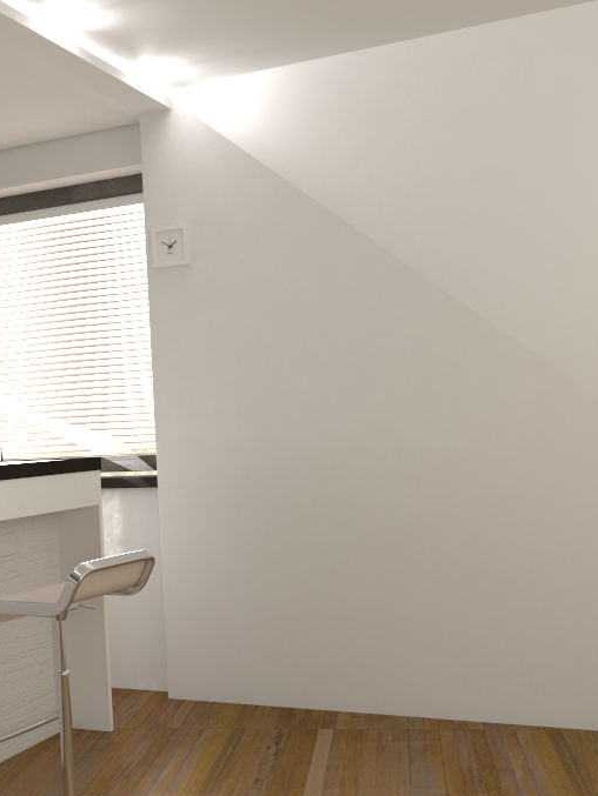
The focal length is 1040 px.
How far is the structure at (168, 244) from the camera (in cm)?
468.1
